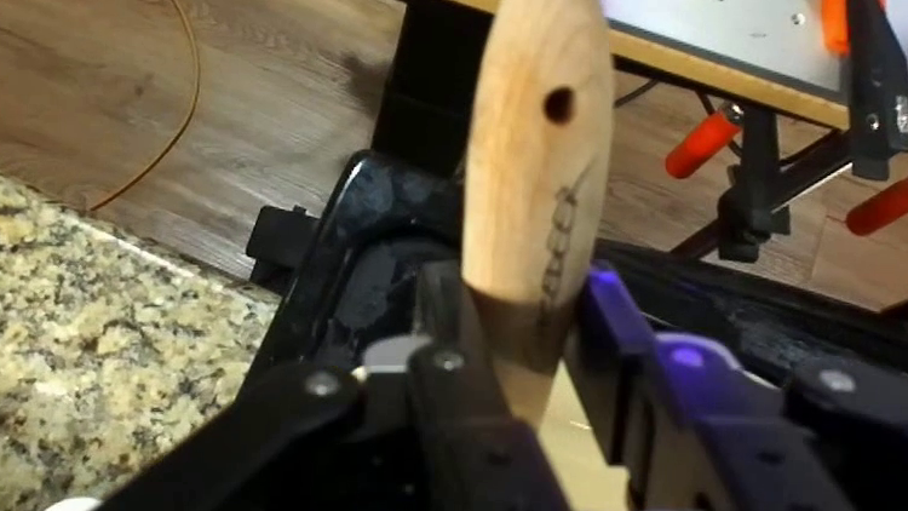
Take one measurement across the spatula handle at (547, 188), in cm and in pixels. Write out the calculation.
Real size ≈ 2.4 cm
Endpoints: (464, 175), (605, 198)
Size in the image = sqrt((605 - 464)^2 + (198 - 175)^2) = 143 px
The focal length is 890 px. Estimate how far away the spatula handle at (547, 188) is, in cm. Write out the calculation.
Depth = focal length * real size / size in the image = 890 * 2.4 / 143 = 14.9 cm
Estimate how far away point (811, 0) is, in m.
0.447
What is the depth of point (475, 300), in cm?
15.6
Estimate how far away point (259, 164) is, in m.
1.362
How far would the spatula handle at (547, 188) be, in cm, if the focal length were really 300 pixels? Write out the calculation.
Depth = focal length * real size / size in the image = 300 * 2.4 / 143 = 5.0 cm
